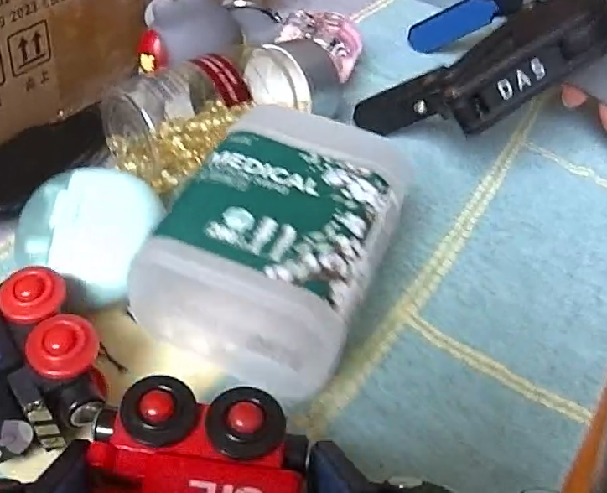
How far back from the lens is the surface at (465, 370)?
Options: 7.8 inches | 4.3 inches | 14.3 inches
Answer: 7.8 inches
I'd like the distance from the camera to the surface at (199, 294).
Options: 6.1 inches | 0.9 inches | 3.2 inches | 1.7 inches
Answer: 6.1 inches
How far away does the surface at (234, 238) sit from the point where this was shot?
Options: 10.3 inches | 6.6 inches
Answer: 6.6 inches
